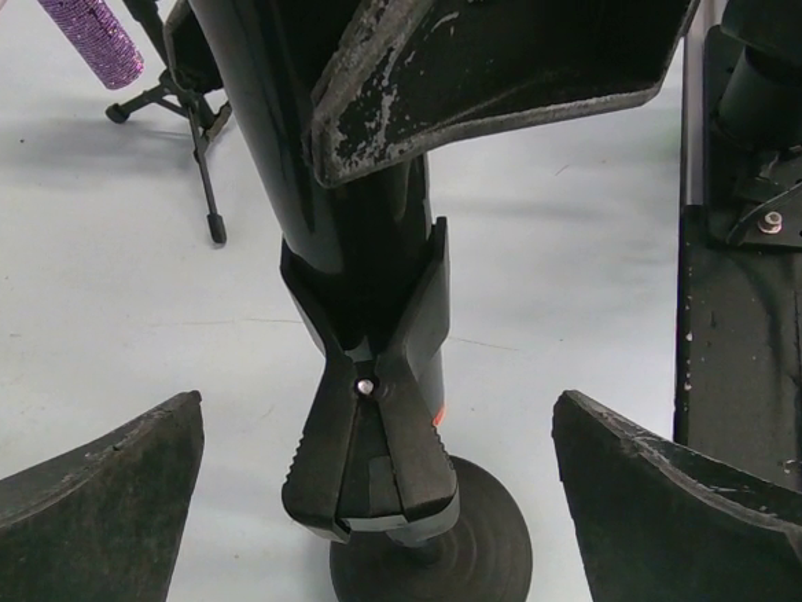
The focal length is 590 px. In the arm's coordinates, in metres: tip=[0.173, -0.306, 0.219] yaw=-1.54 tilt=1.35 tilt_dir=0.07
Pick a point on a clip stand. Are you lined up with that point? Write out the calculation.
Clip stand: pixel (188, 79)
Spot straight below the gripper: (379, 407)
Offset right in the image ≈ -0.027 m
Offset up in the image ≈ 0.048 m
Image right, in the arm's axes = (cos(yaw), sin(yaw)) = (cos(-1.54), sin(-1.54)) = (0.031, -1.000)
Image up, in the arm's axes = (-sin(yaw), cos(yaw)) = (1.000, 0.031)
Move = offset right × image right + offset up × image up = -0.027 × (0.031, -1.000) + 0.048 × (1.000, 0.031) = (0.047, 0.028) m
Target = tip + move = (0.173, -0.306) + (0.047, 0.028) = (0.220, -0.278) m
Length of the move = √(0.047² + 0.028²) = 0.055 m
Lined up (within 0.02 m)? 0.055 ≥ 0.02, so no
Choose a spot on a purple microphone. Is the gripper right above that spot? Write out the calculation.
Purple microphone: pixel (99, 28)
Spot straight below the gripper: (379, 407)
Offset right in the image ≈ -0.225 m
Offset up in the image ≈ 0.341 m
Image right, in the arm's axes = (cos(yaw), sin(yaw)) = (cos(-1.54), sin(-1.54)) = (0.031, -1.000)
Image up, in the arm's axes = (-sin(yaw), cos(yaw)) = (1.000, 0.031)
Move = offset right × image right + offset up × image up = -0.225 × (0.031, -1.000) + 0.341 × (1.000, 0.031) = (0.334, 0.236) m
Target = tip + move = (0.173, -0.306) + (0.334, 0.236) = (0.507, -0.070) m
Length of the move = √(0.334² + 0.236²) = 0.409 m
Lined up (within 0.02 m)? 0.409 ≥ 0.02, so no
